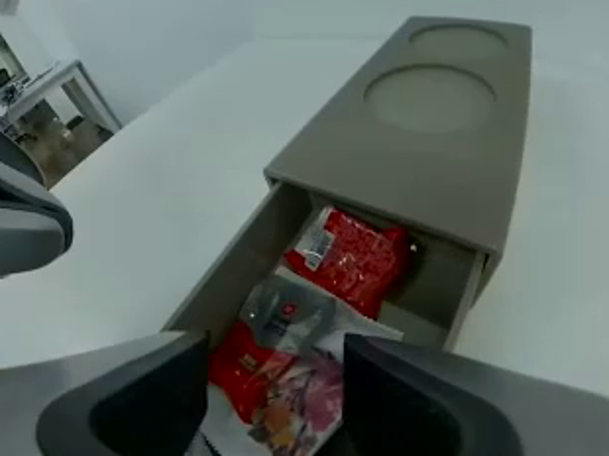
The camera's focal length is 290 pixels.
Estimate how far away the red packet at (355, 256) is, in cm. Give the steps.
Actual size: about 5.9 cm
Edge pixels: (307, 226), (398, 282)
Size in the image = sqrt((398 - 307)^2 + (282 - 226)^2) = 107 px
Depth = focal length * actual size / size in the image = 290 * 5.9 / 107 = 16.0 cm
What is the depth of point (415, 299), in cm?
14.3
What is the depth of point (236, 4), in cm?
52.3
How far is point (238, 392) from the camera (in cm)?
12.3
